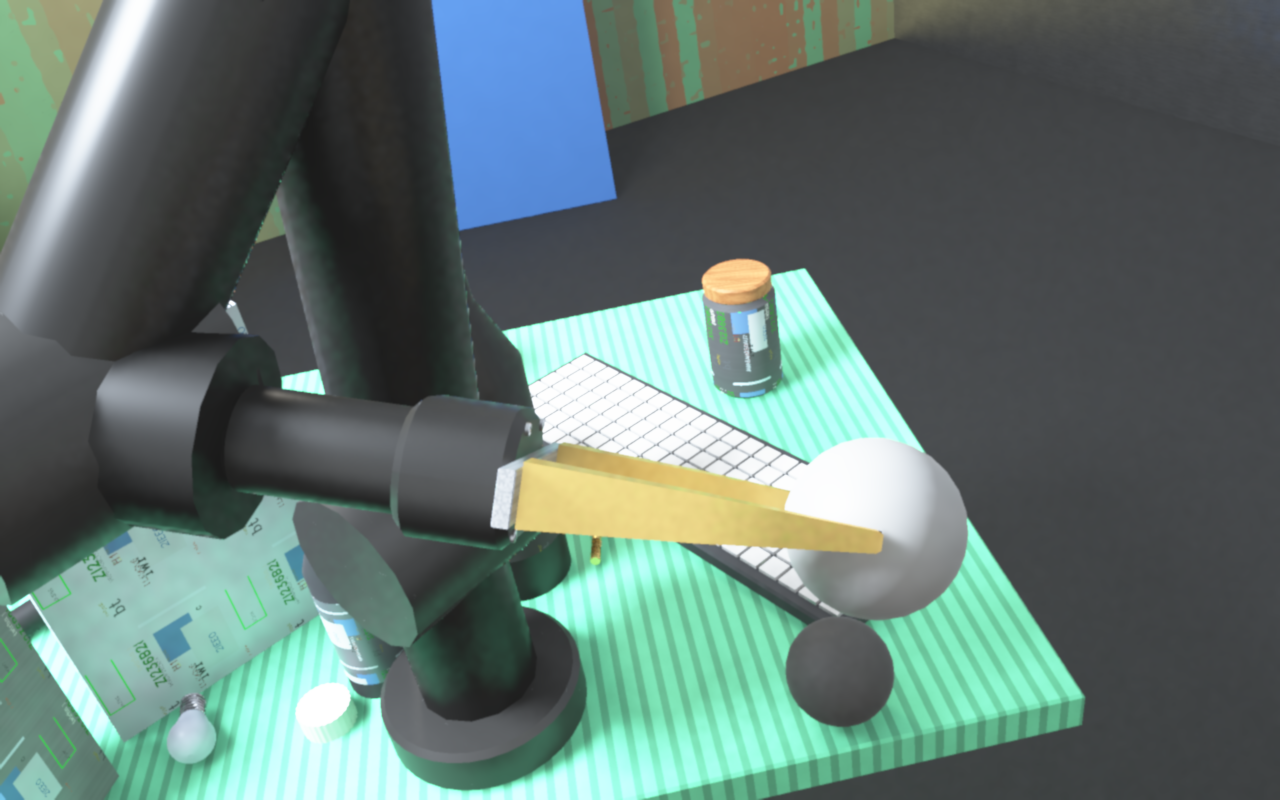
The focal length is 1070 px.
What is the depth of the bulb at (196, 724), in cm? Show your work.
Real size ≈ 4.7 cm
Edge pixels: (182, 762), (205, 701)
Apparent size = √((205 − 182)² + (762 − 701)²) = 65 px
Depth = focal length × real size / apparent size = 1070 × 4.7 / 65 = 77.4 cm
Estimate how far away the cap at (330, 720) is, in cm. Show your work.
Real size ≈ 3.9 cm
Edge pixels: (315, 689), (339, 738)
Apparent size = √((339 − 315)² + (738 − 689)²) = 55 px
Depth = focal length × real size / apparent size = 1070 × 3.9 / 55 = 75.9 cm
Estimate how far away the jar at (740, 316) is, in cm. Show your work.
Real size ≈ 12.5 cm
Edge pixels: (735, 260), (748, 398)
Apparent size = √((748 − 735)² + (398 − 260)²) = 139 px
Depth = focal length × real size / apparent size = 1070 × 12.5 / 139 = 96.2 cm
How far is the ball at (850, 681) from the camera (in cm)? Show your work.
Real size ≈ 6.4 cm
Edge pixels: (800, 632), (879, 710)
Apparent size = √((879 − 800)² + (710 − 632)²) = 111 px
Depth = focal length × real size / apparent size = 1070 × 6.4 / 111 = 61.7 cm
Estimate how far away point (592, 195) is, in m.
3.153
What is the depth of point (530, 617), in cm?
74.6
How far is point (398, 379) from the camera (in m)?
0.516
